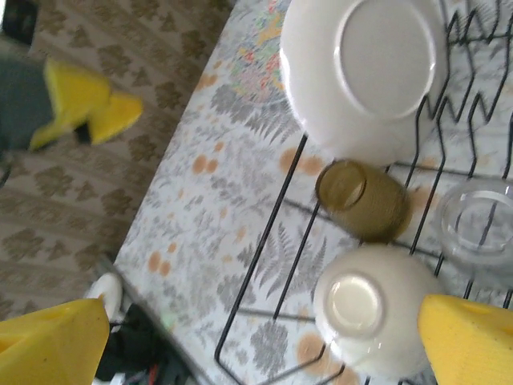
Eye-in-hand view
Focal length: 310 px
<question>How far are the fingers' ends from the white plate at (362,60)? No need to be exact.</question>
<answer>It's 0.25 meters.</answer>
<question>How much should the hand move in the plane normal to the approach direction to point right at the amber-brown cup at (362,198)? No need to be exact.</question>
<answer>Move 0.08 meters to the right and 0.04 meters down.</answer>
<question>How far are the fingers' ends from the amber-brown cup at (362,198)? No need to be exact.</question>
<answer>It's 0.18 meters.</answer>
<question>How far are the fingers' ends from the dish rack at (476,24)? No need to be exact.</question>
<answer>It's 0.42 meters.</answer>
